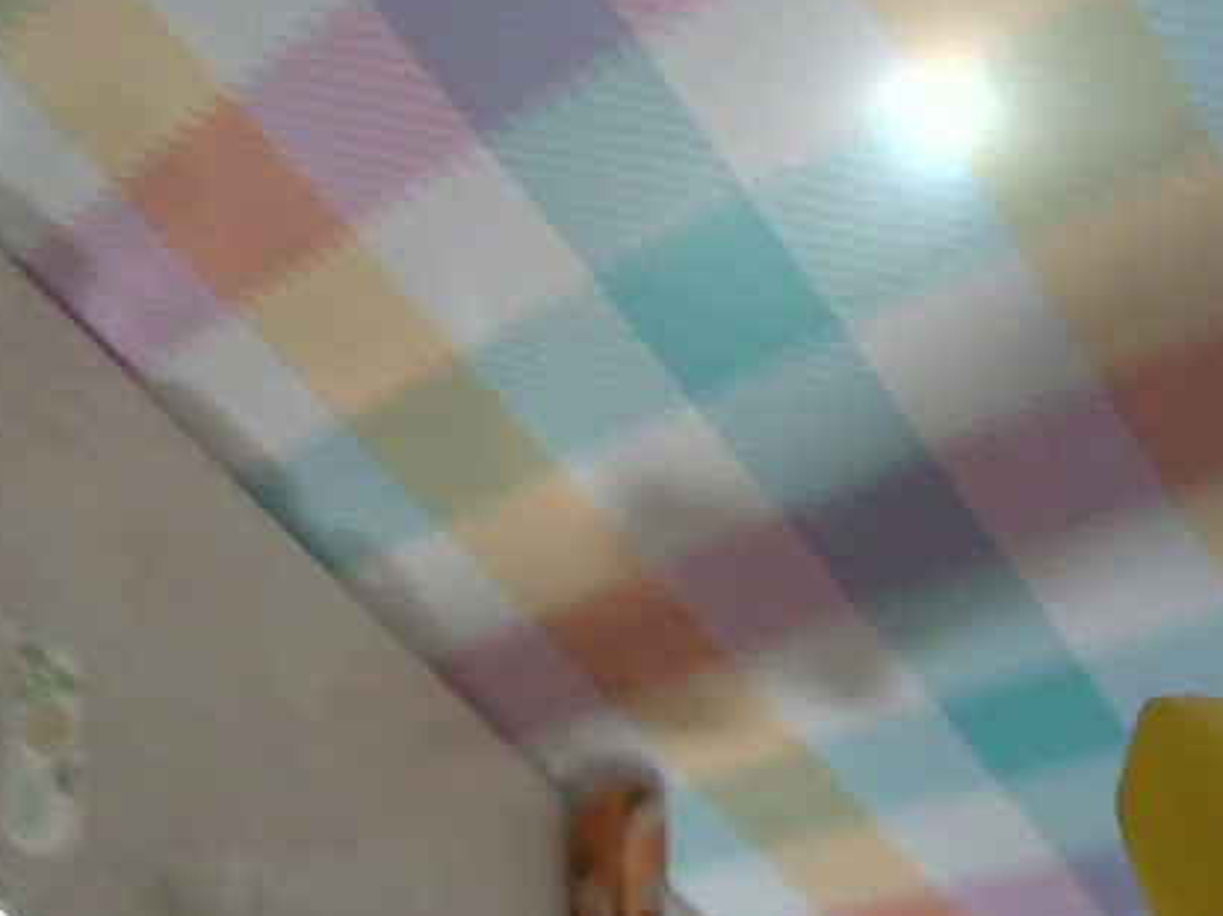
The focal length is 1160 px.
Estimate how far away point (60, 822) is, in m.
0.435
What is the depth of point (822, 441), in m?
0.606
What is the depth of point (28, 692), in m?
0.449
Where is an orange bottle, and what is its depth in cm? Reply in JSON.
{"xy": [612, 890], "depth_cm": 71.7}
